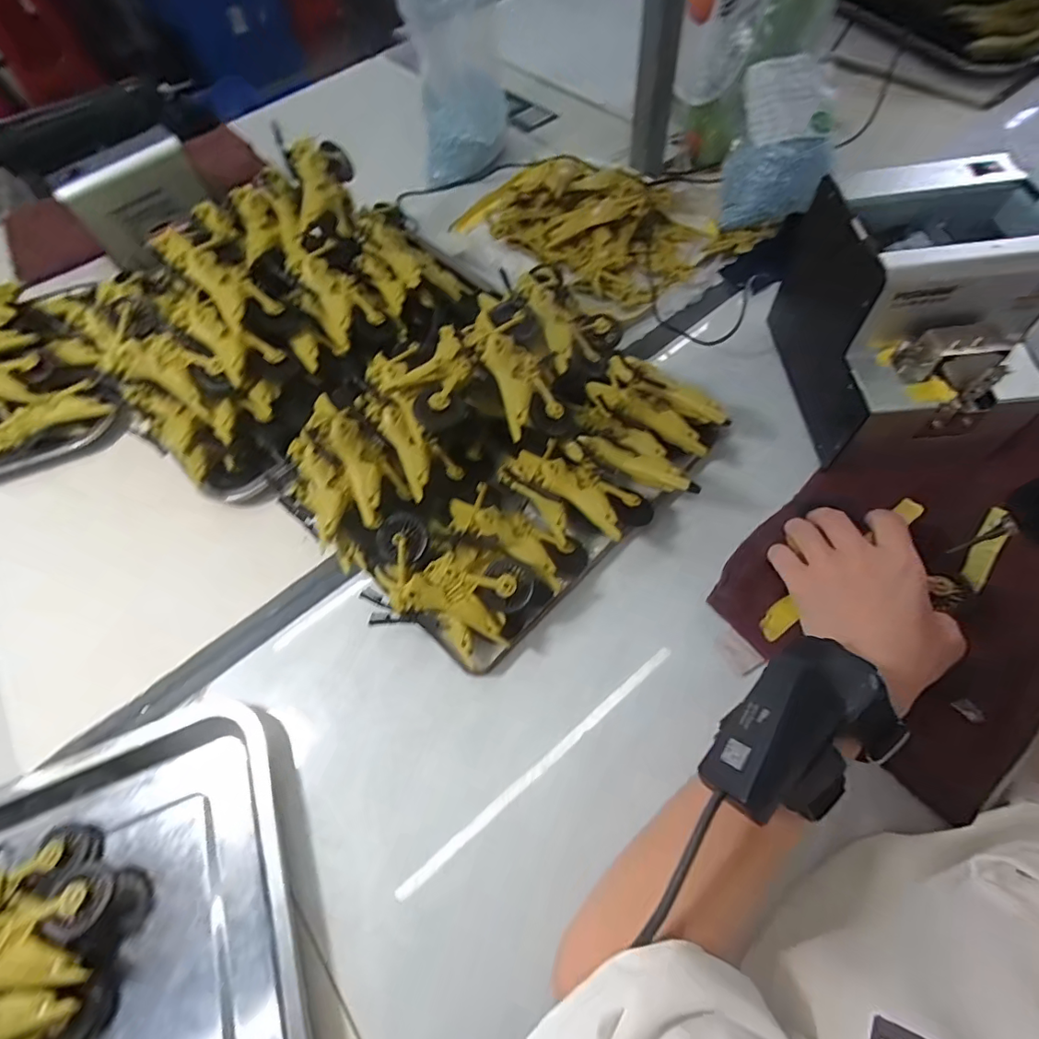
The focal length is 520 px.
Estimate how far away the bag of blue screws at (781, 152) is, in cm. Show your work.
Edge pixels: (783, 57), (773, 223)
Real span ≈ 18.0 cm
Span in pixels = sqrt((783 - 773)^2 + (223 - 57)^2) = 166 px
Distance = focal length * real span / span in pixels = 520 * 18.0 / 166 = 56.4 cm
